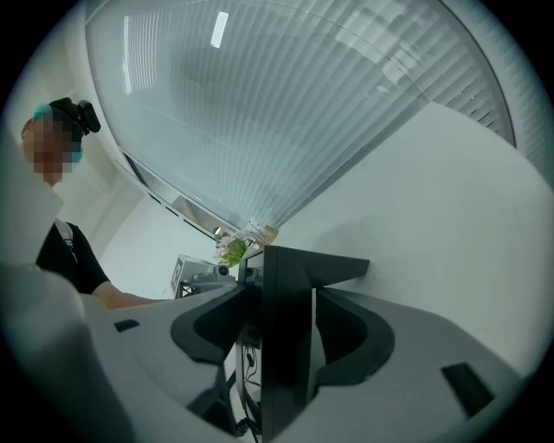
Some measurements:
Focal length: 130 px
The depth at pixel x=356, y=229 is 0.179 m.
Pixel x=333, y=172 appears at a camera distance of 0.314 m.
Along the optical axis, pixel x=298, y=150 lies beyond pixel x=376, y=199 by 0.143 m.
